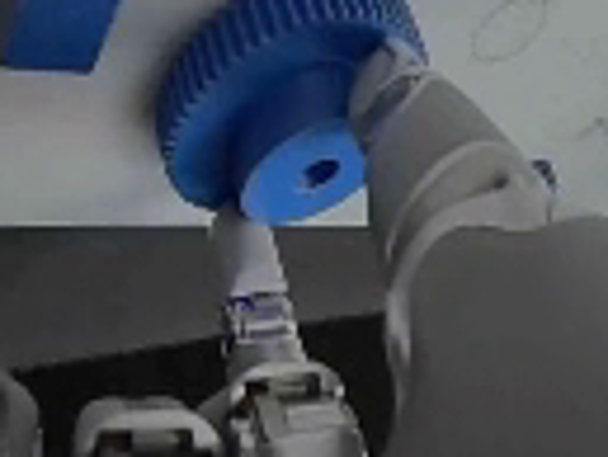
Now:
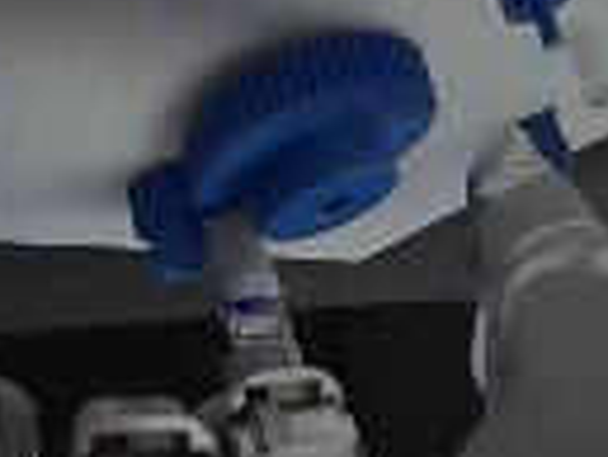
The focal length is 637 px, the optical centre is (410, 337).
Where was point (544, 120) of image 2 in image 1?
out of view
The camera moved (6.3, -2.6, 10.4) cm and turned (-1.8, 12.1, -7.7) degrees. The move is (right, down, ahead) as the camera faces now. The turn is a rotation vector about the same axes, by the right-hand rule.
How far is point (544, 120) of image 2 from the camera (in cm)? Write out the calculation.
In image 1: out of view, so can't triangulate
Estimated depth ≈ 20.6 cm
